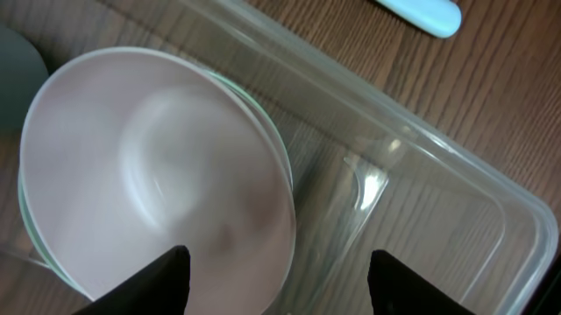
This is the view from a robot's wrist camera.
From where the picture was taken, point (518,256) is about 22 centimetres away.
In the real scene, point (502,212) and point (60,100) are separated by 28 centimetres, point to point.
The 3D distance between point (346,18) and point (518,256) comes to 23 centimetres.
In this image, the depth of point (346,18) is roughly 18 centimetres.
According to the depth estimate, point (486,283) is 22 centimetres from the camera.
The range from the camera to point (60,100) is 12 centimetres.
